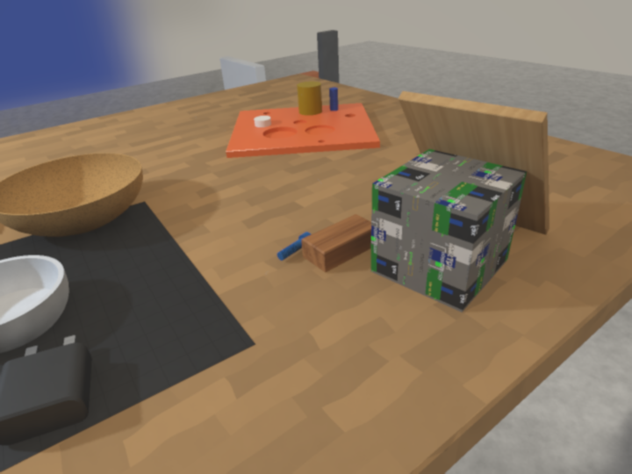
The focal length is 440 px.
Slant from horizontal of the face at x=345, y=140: 2°
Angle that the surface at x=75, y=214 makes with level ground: 80°
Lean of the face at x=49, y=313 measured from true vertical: 12°
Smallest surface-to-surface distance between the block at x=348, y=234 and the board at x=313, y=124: 0.20 m
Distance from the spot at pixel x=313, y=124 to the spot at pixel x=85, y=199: 0.32 m
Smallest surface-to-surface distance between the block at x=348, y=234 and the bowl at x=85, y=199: 0.17 m
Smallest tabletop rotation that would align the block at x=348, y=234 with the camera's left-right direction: 38°
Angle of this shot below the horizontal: 32°
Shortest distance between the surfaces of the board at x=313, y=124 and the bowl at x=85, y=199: 0.13 m
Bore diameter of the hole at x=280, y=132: 0.05 m
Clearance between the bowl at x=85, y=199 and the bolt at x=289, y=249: 0.16 m
